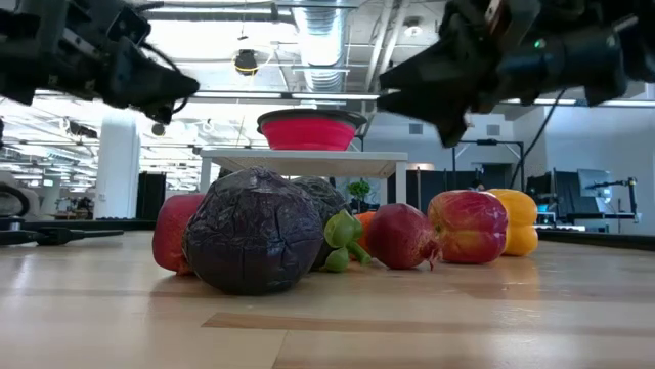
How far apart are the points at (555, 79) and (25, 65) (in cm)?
51.7
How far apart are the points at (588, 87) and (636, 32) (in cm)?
5.2
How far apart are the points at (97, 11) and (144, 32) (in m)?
0.05
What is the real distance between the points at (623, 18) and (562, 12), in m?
0.07
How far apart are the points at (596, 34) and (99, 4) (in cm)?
47.4
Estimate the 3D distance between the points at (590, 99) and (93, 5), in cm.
50.8
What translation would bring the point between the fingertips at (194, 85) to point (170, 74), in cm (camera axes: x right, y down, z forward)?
-2.2, -0.9, -0.9
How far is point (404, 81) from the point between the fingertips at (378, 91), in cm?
3.1
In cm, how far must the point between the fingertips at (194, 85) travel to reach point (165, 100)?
4.2
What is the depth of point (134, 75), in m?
0.35
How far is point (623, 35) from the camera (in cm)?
29.9
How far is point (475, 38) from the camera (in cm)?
25.8
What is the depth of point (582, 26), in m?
0.29
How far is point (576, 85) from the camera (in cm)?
30.1
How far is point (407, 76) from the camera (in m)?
0.28
